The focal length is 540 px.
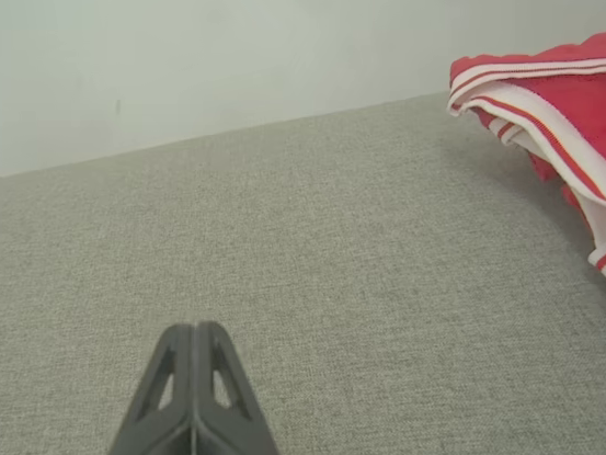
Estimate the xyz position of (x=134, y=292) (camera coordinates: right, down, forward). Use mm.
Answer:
(-83, 31, 257)

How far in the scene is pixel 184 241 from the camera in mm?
292

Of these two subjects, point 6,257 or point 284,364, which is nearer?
point 284,364

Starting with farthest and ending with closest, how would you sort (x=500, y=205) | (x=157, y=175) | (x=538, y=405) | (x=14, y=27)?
(x=14, y=27) → (x=157, y=175) → (x=500, y=205) → (x=538, y=405)

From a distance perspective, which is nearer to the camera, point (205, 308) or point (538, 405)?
point (538, 405)

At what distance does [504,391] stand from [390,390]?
0.128 ft

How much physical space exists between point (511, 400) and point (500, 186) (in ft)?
0.47

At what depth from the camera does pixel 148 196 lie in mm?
349

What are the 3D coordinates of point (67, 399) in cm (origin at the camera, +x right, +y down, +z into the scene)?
(-9.7, 7.0, 20.3)

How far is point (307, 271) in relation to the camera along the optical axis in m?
0.26

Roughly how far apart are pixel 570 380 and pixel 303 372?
0.307 ft

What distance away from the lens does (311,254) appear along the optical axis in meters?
0.27

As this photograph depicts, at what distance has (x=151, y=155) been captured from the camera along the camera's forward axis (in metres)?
0.43

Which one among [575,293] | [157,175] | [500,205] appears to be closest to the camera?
[575,293]

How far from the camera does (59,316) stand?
247mm

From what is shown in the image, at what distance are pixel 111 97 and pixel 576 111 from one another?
478 millimetres

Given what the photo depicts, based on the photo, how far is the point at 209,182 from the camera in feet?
1.17

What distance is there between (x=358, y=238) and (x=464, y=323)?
73 mm

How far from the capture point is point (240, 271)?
0.864 feet

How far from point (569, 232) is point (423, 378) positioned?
0.11 meters

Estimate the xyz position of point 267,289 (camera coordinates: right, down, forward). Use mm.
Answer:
(-16, 28, 250)

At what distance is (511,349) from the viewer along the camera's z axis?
0.697ft

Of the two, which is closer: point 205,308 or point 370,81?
point 205,308
